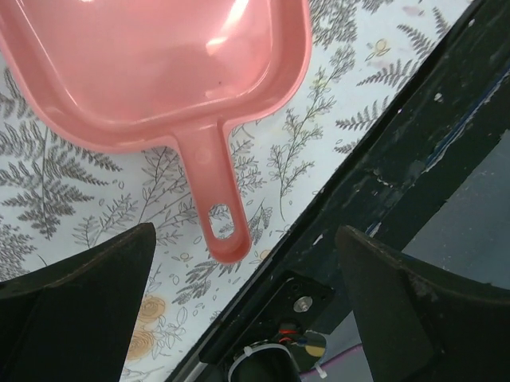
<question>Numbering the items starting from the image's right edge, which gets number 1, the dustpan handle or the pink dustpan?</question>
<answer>The dustpan handle</answer>
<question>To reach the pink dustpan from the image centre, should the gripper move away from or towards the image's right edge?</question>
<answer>Away from</answer>
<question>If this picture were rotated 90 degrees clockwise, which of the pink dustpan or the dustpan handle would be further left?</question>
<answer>The dustpan handle</answer>
